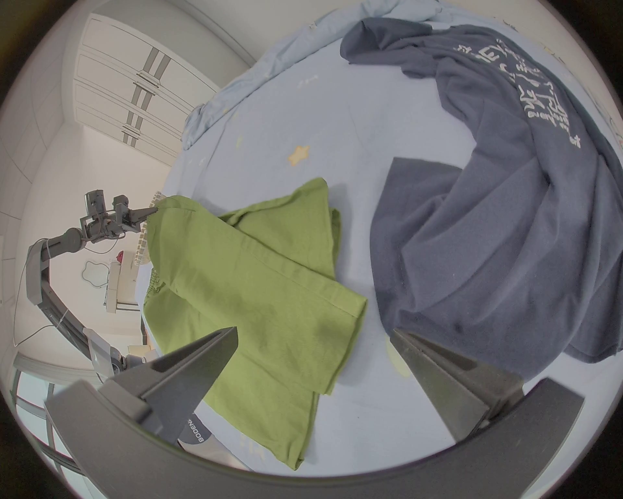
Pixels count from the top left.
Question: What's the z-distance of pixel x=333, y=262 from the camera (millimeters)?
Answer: Approximately 130 mm

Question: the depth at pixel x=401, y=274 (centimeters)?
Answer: Approximately 10.0 cm

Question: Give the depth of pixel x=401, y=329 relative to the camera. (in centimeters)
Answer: Approximately 8.7 cm

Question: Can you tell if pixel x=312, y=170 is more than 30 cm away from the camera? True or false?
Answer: False

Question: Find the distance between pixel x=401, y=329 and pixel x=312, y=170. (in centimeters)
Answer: Approximately 17.5 cm

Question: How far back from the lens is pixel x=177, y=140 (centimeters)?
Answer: Approximately 123.6 cm

